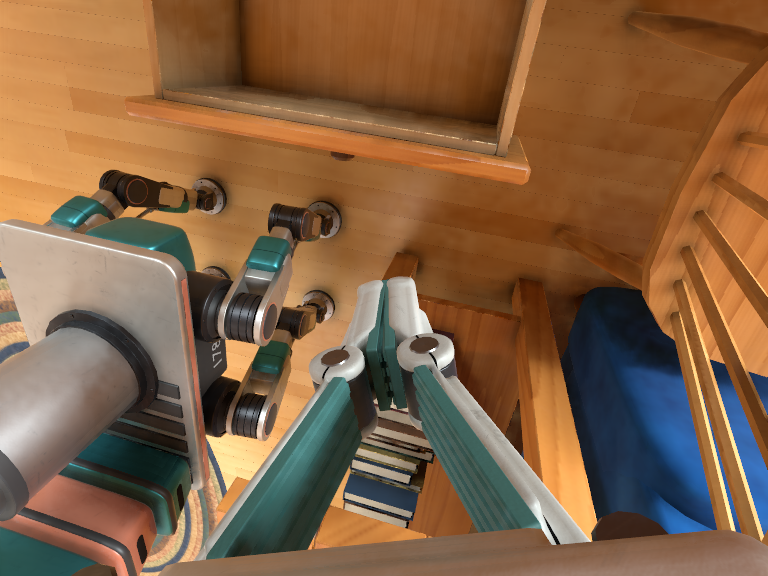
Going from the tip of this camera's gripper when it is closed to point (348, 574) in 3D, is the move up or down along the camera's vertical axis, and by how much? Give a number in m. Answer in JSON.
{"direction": "down", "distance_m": 0.020}

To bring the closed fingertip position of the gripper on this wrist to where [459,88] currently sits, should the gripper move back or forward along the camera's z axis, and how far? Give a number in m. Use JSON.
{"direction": "forward", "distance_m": 0.371}

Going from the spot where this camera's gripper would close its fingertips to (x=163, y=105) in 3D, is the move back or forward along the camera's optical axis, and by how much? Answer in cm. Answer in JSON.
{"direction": "forward", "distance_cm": 27.4}

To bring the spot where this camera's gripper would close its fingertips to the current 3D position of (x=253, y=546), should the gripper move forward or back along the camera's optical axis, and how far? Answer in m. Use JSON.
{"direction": "back", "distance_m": 0.093}

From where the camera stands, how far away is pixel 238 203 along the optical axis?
3.685 ft

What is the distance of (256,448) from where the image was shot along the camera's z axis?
1573mm

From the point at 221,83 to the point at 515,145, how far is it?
0.391 metres

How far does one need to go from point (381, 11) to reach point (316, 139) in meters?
0.231

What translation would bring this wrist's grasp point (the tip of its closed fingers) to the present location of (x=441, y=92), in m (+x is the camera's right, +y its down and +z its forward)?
(0.073, -0.270, 0.378)

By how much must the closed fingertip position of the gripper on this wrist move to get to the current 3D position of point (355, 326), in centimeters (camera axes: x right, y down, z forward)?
(-1.2, 0.0, -2.7)

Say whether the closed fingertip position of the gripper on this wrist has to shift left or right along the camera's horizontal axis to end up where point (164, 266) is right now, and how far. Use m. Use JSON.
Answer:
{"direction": "left", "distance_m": 0.295}

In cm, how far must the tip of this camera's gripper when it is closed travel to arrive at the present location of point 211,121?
37.4

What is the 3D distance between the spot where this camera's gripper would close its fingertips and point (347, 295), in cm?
100.8

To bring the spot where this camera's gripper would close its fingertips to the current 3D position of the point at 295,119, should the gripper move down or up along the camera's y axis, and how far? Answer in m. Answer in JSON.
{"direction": "up", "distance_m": 0.190}

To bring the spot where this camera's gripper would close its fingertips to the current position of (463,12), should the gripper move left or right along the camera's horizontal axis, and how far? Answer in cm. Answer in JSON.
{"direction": "right", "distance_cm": 9.4}

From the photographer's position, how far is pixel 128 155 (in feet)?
3.724

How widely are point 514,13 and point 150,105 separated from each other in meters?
0.426

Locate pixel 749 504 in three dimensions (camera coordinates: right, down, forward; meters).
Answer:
(0.232, 0.138, 0.266)

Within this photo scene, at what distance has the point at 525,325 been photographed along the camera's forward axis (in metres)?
0.838

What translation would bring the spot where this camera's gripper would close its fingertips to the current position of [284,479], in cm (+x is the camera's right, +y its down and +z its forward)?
(-2.3, 2.8, -8.3)
